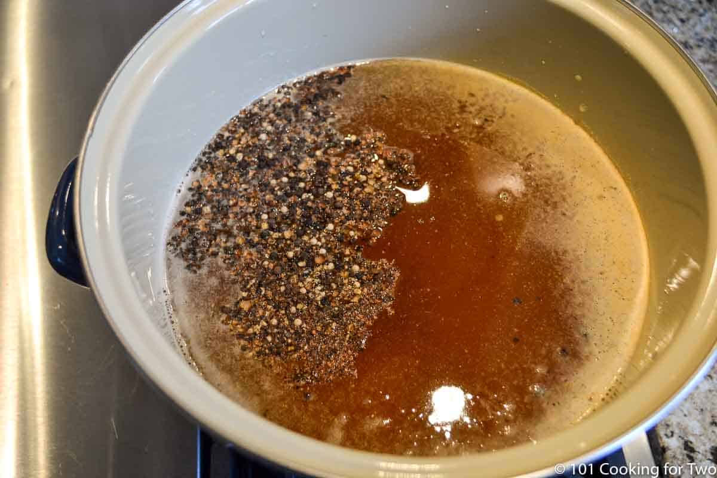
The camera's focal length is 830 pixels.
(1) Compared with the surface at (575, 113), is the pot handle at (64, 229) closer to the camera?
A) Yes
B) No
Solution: A
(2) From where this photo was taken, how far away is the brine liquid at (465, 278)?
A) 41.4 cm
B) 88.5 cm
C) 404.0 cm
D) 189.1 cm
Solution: A
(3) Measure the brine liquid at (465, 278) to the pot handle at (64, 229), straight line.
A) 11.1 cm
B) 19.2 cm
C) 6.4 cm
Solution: B
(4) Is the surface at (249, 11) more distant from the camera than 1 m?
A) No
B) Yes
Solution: A
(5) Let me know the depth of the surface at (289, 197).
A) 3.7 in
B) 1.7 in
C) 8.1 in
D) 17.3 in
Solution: D
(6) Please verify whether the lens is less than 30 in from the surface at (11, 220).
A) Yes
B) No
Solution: A
